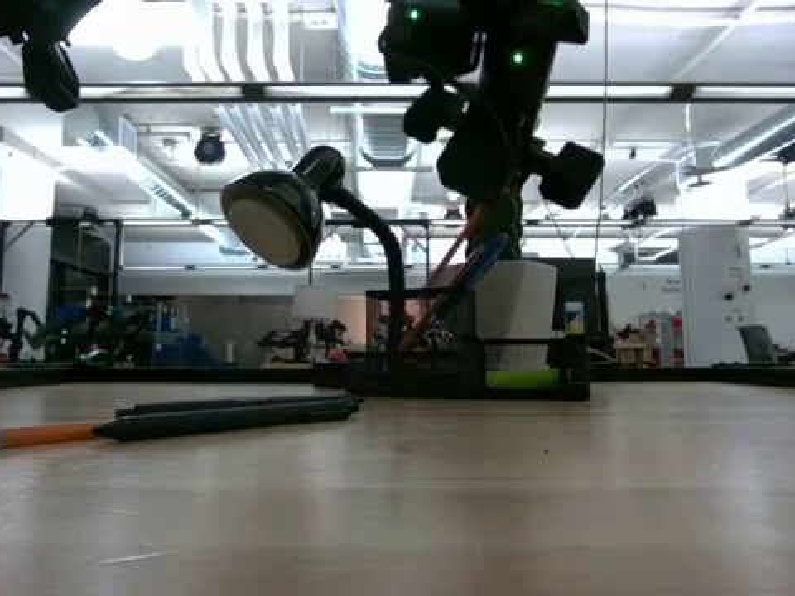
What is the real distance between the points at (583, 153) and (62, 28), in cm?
44.6
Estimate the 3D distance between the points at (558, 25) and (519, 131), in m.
0.086
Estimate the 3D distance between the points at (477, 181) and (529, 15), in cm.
12.4
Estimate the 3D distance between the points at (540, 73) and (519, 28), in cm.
4.0
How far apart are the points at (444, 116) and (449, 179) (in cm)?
8.7
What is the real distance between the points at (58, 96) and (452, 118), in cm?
35.6
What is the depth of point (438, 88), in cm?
52.9
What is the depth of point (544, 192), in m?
0.478
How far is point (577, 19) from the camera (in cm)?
38.5
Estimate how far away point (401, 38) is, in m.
0.413
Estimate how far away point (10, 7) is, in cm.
44.1
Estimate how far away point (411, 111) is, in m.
0.515
